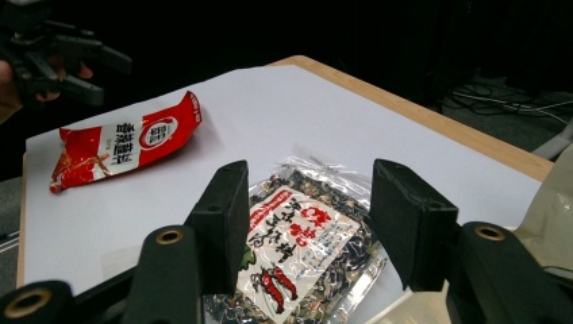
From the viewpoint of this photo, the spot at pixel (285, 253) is 27 cm away.
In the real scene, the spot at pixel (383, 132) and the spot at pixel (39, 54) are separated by 44 cm, point to point.
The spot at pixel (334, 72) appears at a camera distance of 64 cm.
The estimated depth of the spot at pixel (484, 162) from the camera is 36 cm.
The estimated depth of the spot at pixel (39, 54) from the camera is 33 cm.
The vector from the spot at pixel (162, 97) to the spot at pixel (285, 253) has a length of 43 cm.
